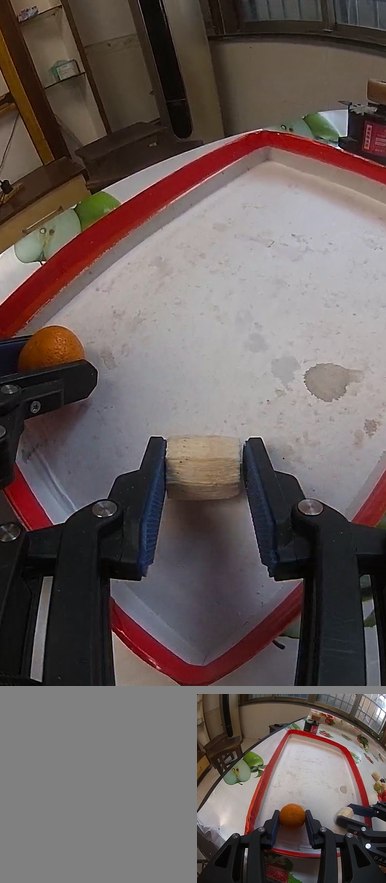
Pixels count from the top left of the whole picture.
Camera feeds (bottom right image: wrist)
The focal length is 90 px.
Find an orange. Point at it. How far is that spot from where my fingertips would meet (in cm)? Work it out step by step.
Where the fingertips would meet: at (292, 812), depth ≈ 13.1 cm
Orange: at (292, 816), depth ≈ 10.2 cm
Ahead = object depth - fingertip depth = 10.2 - 13.1 = -2.9 cm
Right of the fingertips ≈ 0.1 cm
Down from the fingertips ≈ -0.3 cm
Straight-line distance = sqrt(ahead^2 + right^2 + down^2) = sqrt((-2.9)^2 + 0.1^2 + (-0.3)^2) = 2.9 cm
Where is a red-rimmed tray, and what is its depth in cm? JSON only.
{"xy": [351, 758], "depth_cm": 22.0}
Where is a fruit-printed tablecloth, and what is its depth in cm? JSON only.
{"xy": [224, 804], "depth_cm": 11.4}
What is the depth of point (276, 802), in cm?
13.9
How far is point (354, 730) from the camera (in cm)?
42.2
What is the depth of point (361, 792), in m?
0.161
